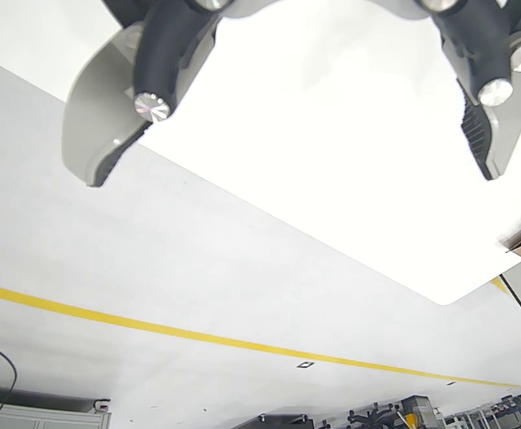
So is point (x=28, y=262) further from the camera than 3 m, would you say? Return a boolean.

False

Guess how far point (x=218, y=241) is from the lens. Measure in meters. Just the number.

1.41

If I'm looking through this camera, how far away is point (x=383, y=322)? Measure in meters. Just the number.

2.16

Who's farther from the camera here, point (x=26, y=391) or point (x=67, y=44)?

point (x=26, y=391)

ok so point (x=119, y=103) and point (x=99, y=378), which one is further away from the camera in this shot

point (x=99, y=378)

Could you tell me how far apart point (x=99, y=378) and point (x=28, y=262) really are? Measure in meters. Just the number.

1.41

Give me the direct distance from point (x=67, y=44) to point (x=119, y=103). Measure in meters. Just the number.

0.26

